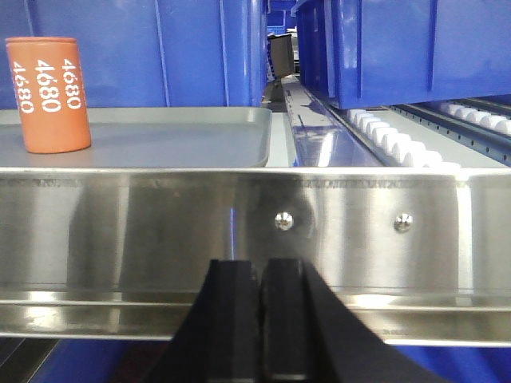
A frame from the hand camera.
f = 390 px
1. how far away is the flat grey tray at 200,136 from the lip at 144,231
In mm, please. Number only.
175
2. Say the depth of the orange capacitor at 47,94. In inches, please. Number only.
10.9
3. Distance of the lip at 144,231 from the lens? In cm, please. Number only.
19.7
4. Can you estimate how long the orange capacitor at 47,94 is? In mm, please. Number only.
80
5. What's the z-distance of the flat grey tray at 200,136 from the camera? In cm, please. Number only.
36.0
